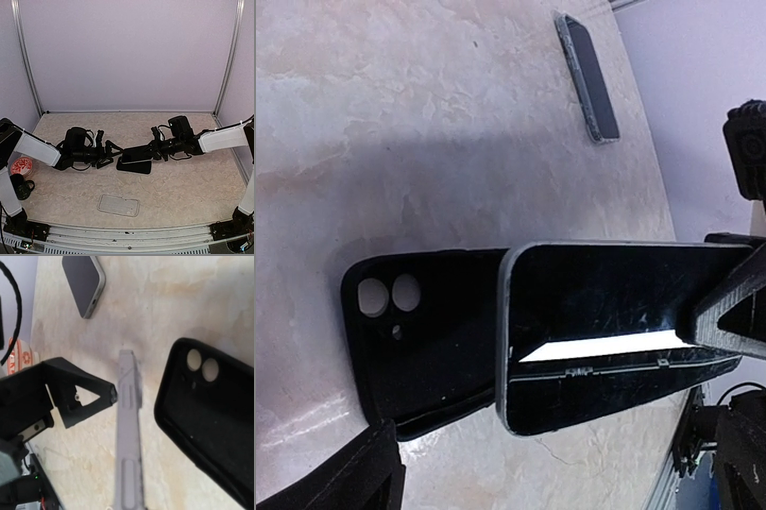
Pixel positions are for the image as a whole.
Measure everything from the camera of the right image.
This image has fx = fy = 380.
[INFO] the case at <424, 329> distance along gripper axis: 7 centimetres.
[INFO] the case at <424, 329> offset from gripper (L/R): 6 centimetres left.
